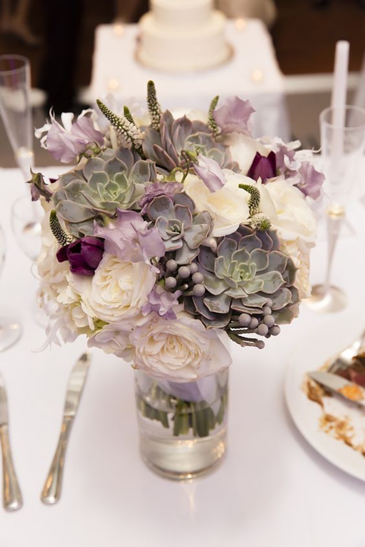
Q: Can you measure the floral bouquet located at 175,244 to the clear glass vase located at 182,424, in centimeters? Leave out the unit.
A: 26.8
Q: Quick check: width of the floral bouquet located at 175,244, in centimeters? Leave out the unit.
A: 26.5
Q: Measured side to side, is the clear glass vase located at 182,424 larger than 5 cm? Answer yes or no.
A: Yes
